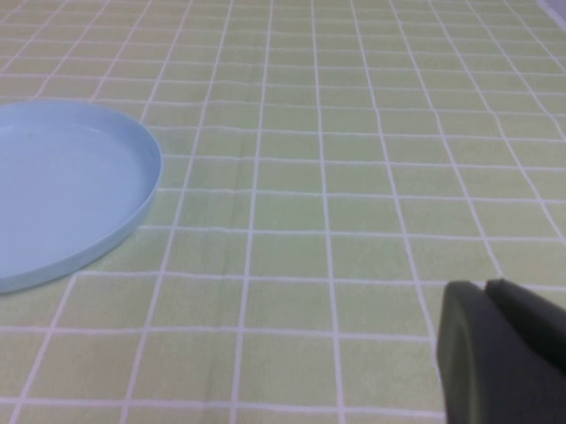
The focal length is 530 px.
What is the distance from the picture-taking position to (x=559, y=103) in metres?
0.49

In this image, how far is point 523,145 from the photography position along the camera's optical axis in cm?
43.8

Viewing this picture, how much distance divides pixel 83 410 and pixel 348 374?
0.414 feet

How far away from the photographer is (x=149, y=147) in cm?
40.0

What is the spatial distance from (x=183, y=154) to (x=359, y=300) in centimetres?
19.0

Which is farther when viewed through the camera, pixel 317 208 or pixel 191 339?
pixel 317 208

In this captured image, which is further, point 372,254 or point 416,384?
point 372,254

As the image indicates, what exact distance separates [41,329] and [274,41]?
420 millimetres

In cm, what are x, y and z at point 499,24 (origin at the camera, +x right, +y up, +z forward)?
(26.0, 23.9, 64.7)

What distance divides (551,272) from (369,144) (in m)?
0.17

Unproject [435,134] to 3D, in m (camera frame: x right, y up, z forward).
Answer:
(0.128, 0.074, 0.447)

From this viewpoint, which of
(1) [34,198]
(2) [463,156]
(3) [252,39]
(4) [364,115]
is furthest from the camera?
(3) [252,39]

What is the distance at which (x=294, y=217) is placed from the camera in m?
0.36

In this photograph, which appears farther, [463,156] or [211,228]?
[463,156]

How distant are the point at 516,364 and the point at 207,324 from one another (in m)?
0.22

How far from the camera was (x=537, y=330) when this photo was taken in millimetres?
95

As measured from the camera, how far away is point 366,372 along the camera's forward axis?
0.27 m

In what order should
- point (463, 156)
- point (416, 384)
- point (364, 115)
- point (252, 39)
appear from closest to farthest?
point (416, 384)
point (463, 156)
point (364, 115)
point (252, 39)

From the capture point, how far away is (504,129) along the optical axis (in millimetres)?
457

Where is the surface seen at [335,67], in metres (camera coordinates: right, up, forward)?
(0.055, 0.158, 0.543)

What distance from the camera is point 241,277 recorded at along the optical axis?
31.5 cm

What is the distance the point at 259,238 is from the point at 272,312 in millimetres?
61

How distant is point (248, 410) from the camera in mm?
250
